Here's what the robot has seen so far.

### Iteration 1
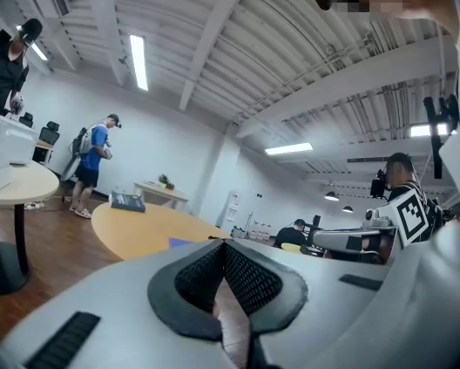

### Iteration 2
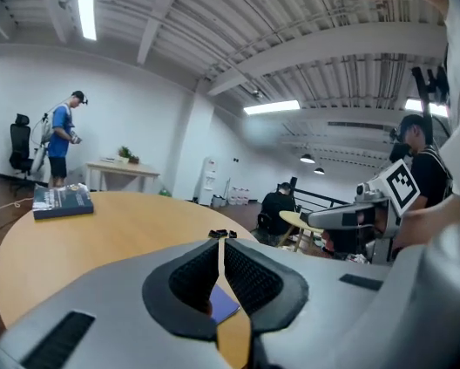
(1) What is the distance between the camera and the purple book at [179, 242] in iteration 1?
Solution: 68 centimetres.
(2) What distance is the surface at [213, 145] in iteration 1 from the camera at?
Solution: 347 centimetres.
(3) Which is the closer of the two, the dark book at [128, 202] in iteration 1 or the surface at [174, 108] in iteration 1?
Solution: The dark book at [128, 202] in iteration 1.
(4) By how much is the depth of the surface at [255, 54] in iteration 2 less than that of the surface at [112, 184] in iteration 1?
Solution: 85 centimetres.
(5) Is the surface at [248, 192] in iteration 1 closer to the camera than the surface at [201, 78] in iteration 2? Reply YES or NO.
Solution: NO.
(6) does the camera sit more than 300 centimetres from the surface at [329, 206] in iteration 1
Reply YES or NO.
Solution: YES.
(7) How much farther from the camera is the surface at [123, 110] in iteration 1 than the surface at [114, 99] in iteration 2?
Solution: 68 centimetres.
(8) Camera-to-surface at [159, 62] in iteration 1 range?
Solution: 173 centimetres.
